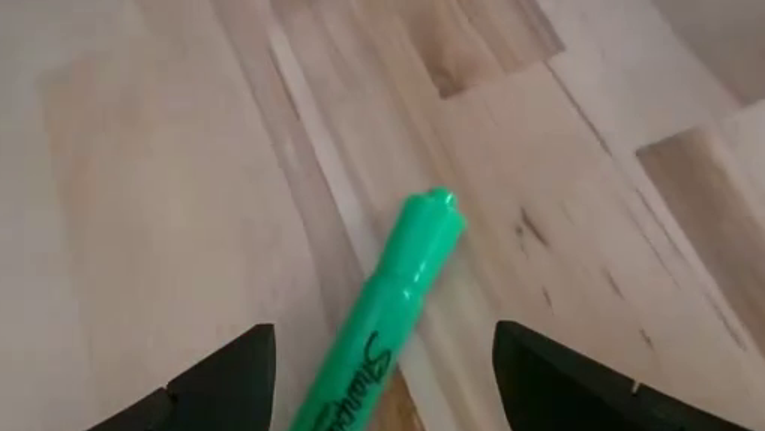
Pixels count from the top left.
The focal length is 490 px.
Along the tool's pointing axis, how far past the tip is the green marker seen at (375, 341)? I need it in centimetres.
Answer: The green marker seen at (375, 341) is 1.0 centimetres ahead.
